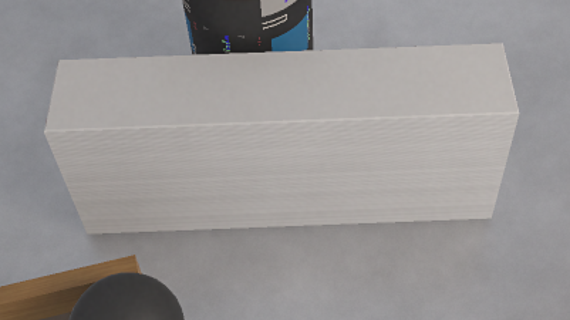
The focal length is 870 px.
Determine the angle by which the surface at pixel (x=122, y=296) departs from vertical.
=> 79°
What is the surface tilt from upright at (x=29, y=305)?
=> 2°
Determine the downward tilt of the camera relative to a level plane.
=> 54°
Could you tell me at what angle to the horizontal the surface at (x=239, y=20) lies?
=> 90°
